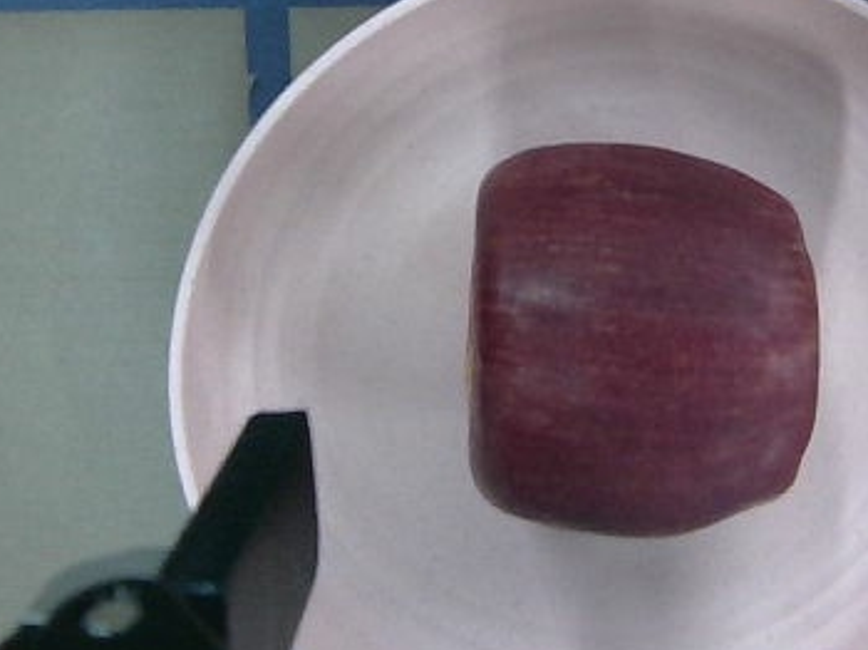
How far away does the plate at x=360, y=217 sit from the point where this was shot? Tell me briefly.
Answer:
Approximately 260 mm.
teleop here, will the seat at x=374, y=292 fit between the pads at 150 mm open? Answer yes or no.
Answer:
This photo doesn't show any seat.
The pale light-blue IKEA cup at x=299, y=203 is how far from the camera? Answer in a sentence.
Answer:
I don't see any pale light-blue IKEA cup in this image.
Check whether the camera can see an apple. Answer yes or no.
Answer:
yes
